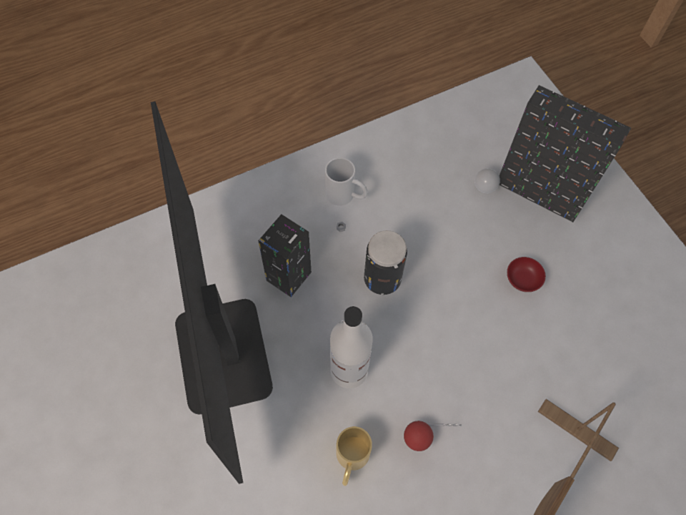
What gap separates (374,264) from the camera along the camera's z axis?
1367mm

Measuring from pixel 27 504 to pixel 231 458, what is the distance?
482mm

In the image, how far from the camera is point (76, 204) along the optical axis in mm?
2263

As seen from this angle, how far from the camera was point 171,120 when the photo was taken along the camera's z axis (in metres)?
2.418

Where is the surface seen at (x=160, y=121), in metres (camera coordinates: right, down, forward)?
(-0.296, -0.219, 1.125)

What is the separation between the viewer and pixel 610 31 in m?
2.630

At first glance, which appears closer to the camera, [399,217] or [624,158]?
[399,217]

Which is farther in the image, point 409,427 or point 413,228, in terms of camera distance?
point 413,228

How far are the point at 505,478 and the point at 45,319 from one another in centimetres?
98.0

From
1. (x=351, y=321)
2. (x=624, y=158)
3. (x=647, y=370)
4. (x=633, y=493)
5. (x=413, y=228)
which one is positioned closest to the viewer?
(x=351, y=321)

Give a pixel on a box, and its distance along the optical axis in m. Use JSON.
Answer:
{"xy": [560, 152], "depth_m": 1.409}

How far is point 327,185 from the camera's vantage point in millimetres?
1529

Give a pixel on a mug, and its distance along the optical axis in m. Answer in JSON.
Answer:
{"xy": [353, 450], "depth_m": 1.332}

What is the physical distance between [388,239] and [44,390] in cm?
74.4

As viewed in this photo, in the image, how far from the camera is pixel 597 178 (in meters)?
1.409

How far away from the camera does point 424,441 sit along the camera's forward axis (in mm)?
1294

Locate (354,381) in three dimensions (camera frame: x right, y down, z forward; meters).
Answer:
(0.023, 0.241, 1.351)

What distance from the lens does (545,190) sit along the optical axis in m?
1.531

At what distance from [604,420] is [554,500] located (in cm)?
16.2
